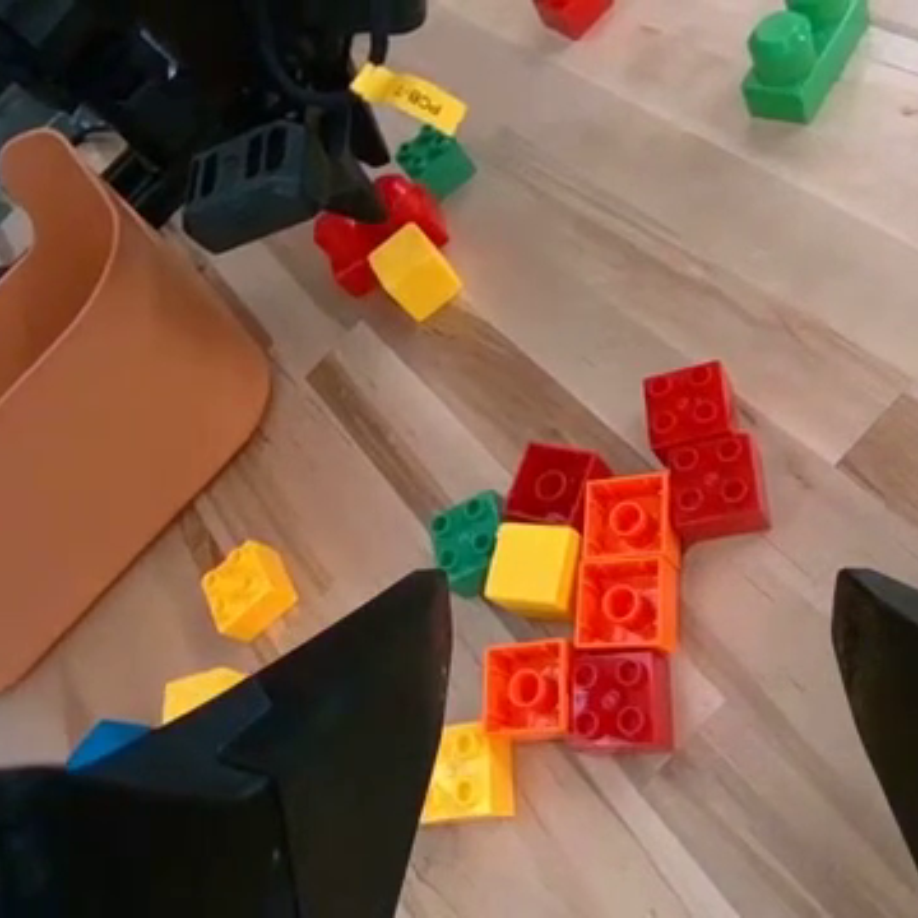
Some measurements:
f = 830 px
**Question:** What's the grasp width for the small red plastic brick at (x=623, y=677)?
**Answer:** 0.033 m

